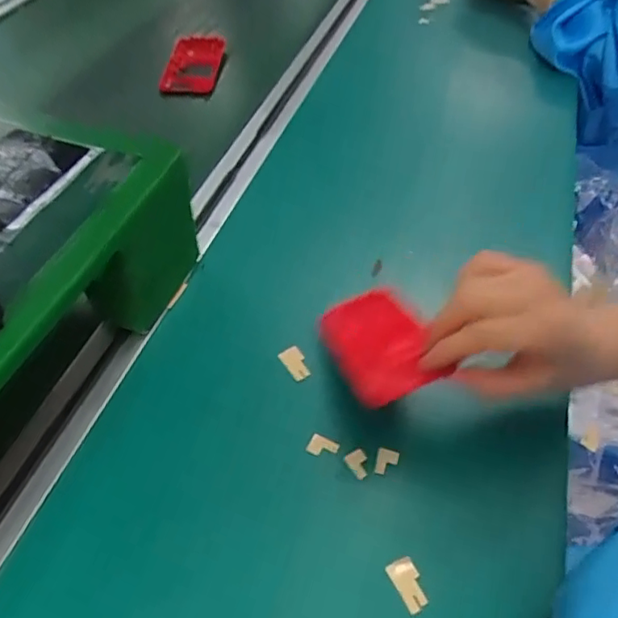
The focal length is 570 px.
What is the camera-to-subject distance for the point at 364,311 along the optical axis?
0.419 m

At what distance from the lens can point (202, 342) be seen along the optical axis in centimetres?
91.4

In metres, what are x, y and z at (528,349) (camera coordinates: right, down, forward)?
(0.122, 0.023, 0.318)

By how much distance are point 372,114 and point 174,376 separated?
0.512 metres

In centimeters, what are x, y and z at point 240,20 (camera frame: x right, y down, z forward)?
(-16.3, -68.9, 135.7)

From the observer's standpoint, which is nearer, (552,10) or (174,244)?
(174,244)

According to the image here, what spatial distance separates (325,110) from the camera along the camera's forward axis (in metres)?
0.848

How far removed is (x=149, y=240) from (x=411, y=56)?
1.882ft

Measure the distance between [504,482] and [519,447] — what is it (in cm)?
2.9

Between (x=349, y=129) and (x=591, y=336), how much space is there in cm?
68.8

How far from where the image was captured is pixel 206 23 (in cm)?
143.3

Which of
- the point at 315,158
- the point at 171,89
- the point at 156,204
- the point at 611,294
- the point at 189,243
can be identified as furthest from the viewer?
the point at 315,158

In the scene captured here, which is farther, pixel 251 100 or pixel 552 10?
pixel 251 100

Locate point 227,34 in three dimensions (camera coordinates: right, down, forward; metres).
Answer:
(-0.202, -0.684, 1.415)

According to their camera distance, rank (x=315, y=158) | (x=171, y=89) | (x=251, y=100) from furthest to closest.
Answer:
(x=251, y=100) > (x=315, y=158) > (x=171, y=89)

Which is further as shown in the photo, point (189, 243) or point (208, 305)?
point (208, 305)

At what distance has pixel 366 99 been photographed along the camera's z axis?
86.9cm

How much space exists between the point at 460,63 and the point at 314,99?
0.686 feet

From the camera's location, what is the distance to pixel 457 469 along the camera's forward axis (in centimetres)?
43.9

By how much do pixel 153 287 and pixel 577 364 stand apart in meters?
0.289

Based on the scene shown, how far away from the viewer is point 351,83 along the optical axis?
81.1 cm

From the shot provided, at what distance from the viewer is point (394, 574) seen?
32.4cm

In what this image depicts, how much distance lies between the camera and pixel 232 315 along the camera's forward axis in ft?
3.577
